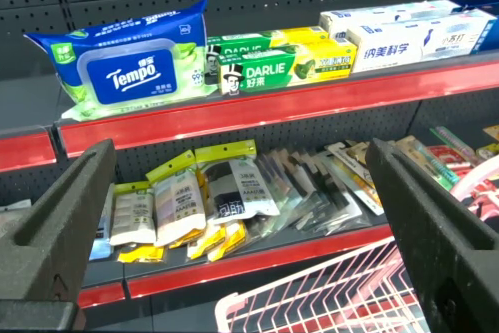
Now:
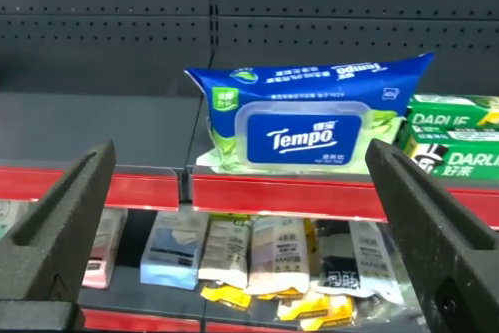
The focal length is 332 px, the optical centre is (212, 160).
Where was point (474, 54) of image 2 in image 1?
[280, 9]
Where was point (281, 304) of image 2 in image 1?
[189, 246]
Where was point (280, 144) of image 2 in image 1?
[119, 83]
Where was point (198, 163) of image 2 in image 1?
[63, 117]
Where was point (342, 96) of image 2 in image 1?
[151, 36]
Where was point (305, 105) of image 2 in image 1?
[127, 47]
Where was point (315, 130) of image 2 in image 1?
[141, 66]
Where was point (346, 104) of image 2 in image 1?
[156, 41]
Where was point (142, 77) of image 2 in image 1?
[5, 66]
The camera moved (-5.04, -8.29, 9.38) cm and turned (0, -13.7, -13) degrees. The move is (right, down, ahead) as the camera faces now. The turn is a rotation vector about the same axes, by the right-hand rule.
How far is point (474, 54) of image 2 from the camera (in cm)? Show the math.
In image 1: (280, 9)
Lens distortion: small
With the camera's turn undone = (280, 9) rotated by (0, 13.7, 13) degrees = (405, 25)
Disparity in x = 405 - 474 = -69 px
Pixels from centre = 405 - 212 = 193 px
Depth = (focal length * move right - pixels from centre * move ahead) / disparity = (332 * (-5.04) - 193 * 9.38) / (-69) = (-1673.28 - 1810.34) / (-69) = -3483.62 / (-69) = 50.5 cm
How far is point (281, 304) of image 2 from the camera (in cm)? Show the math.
In image 1: (189, 246)
Lens distortion: small
With the camera's turn undone = (189, 246) rotated by (0, 13.7, 13) degrees = (249, 248)
Disparity in y = 248 - 304 = -56 px
Pixels from centre = 248 - 160 = 88 px
Depth = (focal length * move down - pixels from centre * move ahead) / disparity = (332 * (-8.29) - 88 * 9.38) / (-56) = (-2752.28 - 825.44) / (-56) = -3577.72 / (-56) = 63.9 cm
